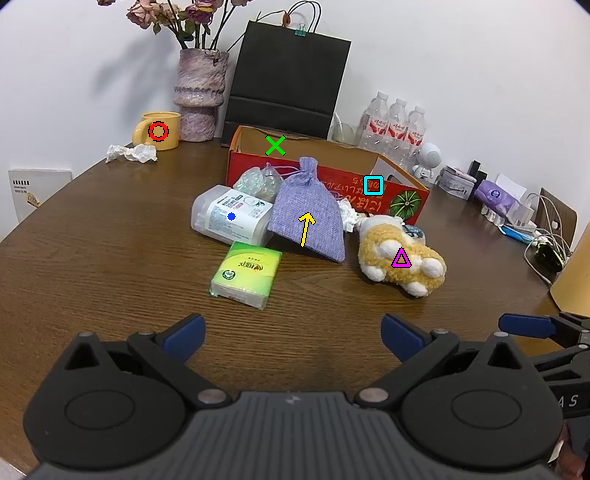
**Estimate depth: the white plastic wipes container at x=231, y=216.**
Roughly 27.6 cm.

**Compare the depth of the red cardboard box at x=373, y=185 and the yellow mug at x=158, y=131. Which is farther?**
I'd go with the yellow mug.

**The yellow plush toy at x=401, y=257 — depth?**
27.4 cm or so.

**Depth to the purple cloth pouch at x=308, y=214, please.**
It's 30.6 cm away.

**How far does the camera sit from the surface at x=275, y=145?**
Maybe 57.4 cm.

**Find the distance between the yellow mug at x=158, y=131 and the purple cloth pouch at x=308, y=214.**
Approximately 42.4 cm.

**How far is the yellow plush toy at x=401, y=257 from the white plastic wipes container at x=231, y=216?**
Somewhere around 18.0 cm.

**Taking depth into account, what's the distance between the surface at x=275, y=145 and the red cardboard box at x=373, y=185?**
My estimate is 26.2 cm.

